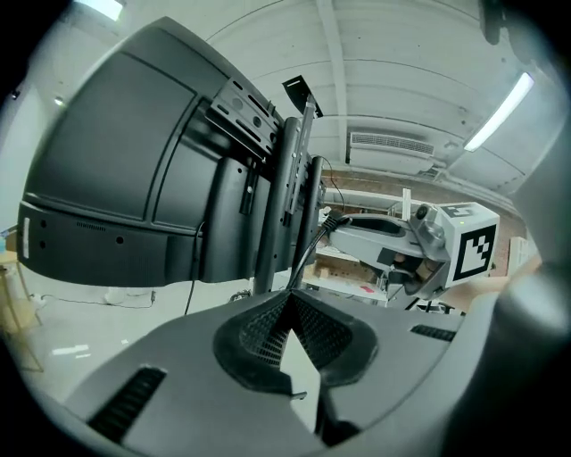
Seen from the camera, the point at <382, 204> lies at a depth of 1.9 metres.
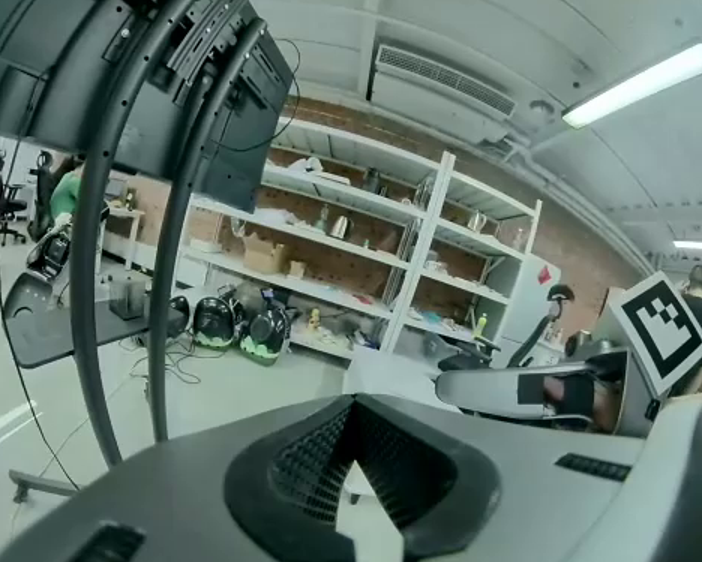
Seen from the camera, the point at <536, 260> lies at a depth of 1.9 metres.
